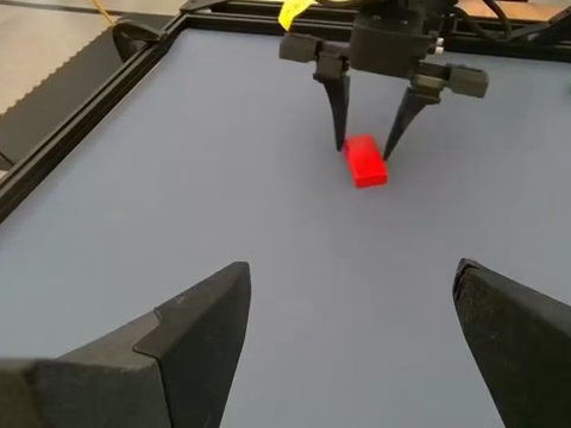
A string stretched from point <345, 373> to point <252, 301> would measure 4 in.
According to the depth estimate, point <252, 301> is 12 in from the camera.
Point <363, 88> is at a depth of 19 in.
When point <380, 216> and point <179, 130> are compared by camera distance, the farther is point <179, 130>.
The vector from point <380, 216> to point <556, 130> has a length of 9 in.
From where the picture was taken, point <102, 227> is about 15 in away.
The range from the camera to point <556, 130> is 15 in.
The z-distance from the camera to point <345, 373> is 10 in.
